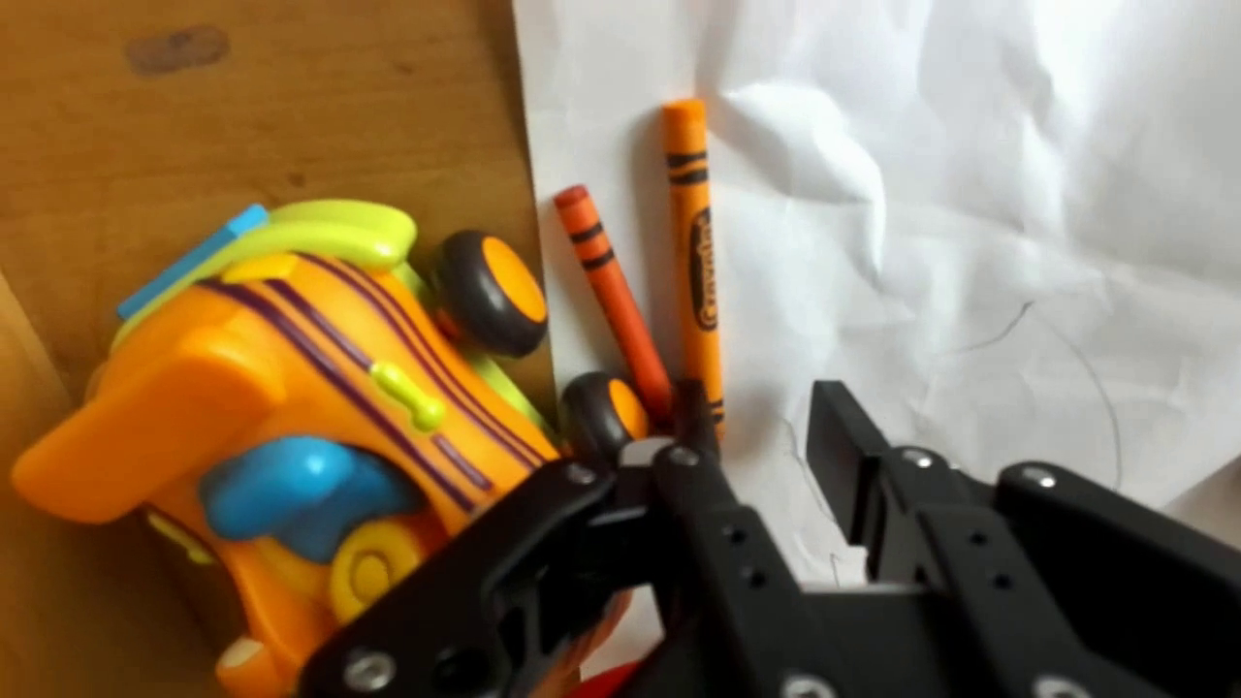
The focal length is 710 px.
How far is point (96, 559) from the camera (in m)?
0.173
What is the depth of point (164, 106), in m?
0.140
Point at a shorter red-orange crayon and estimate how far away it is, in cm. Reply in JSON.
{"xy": [621, 301], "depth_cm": 15.7}
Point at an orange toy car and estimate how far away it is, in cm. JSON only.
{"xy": [329, 388], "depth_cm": 12.2}
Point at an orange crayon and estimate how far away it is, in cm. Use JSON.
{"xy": [692, 243], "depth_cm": 15.3}
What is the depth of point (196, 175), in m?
0.146
